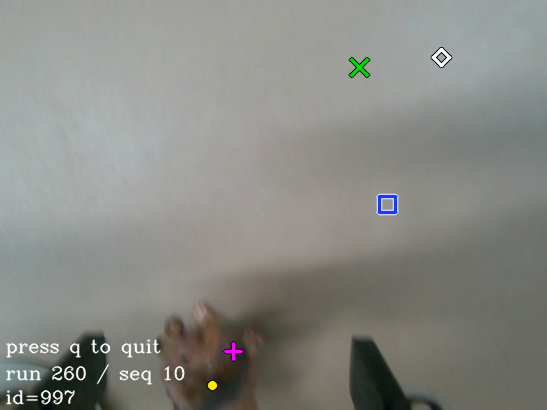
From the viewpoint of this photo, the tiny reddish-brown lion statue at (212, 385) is 16.1 cm away.
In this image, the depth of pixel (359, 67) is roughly 19.6 cm.
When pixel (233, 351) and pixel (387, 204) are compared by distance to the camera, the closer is pixel (233, 351).
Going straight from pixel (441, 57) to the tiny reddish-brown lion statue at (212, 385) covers 17.5 cm.
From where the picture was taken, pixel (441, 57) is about 19.4 cm away.
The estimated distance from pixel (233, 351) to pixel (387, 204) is 10.2 cm.
